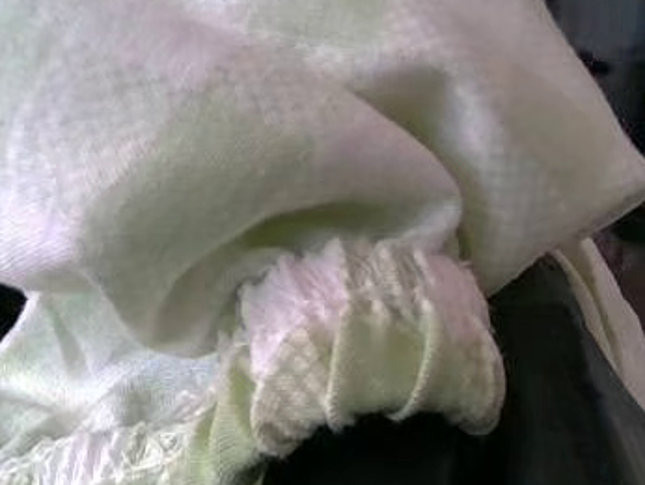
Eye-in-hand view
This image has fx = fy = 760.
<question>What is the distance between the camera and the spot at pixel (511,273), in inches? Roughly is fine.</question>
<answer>3</answer>
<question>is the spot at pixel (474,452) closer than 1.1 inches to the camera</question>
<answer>no</answer>
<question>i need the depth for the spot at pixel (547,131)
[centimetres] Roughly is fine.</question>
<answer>7</answer>
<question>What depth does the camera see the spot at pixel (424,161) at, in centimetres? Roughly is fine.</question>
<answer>6</answer>
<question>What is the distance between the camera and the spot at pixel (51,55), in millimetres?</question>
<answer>61</answer>
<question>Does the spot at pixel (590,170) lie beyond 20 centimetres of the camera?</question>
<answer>no</answer>
